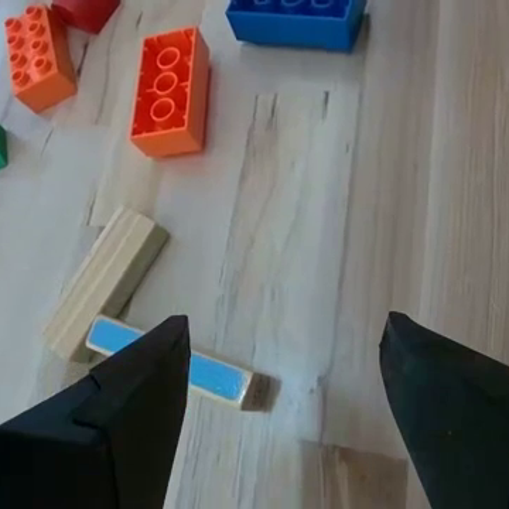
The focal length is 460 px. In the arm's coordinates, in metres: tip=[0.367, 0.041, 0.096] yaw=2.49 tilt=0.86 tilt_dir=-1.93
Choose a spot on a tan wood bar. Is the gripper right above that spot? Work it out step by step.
Tan wood bar: pixel (102, 283)
Where the gripper would land: (334, 396)
Offset right in the image ~ -0.099 m
Offset up in the image ~ 0.053 m
Image right, in the arm's axes = (cos(yaw), sin(yaw)) = (cos(2.49), sin(2.49)) = (-0.795, 0.606)
Image up, in the arm's axes = (-sin(yaw), cos(yaw)) = (-0.606, -0.795)
Move = offset right * image right + offset up * image up = -0.099 * (-0.795, 0.606) + 0.053 * (-0.606, -0.795) = (0.047, -0.102) m
Target = tip + move = (0.367, 0.041) + (0.047, -0.102) = (0.414, -0.061) m
Length of the move = sqrt(0.047**2 + (-0.102)**2) = 0.112 m
Lined up (within 0.02 m)? 0.112 >= 0.02, so no
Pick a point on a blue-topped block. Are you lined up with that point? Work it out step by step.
Blue-topped block: pixel (208, 375)
Where the gripper would land: (334, 396)
Offset right in the image ~ -0.043 m
Offset up in the image ~ 0.006 m
Image right, in the arm's axes = (cos(yaw), sin(yaw)) = (cos(2.49), sin(2.49)) = (-0.795, 0.606)
Image up, in the arm's axes = (-sin(yaw), cos(yaw)) = (-0.606, -0.795)
Move = offset right * image right + offset up * image up = -0.043 * (-0.795, 0.606) + 0.006 * (-0.606, -0.795) = (0.031, -0.031) m
Target = tip + move = (0.367, 0.041) + (0.031, -0.031) = (0.398, 0.010) m
Length of the move = sqrt(0.031**2 + (-0.031)**2) = 0.044 m
Lined up (within 0.02 m)? 0.044 >= 0.02, so no
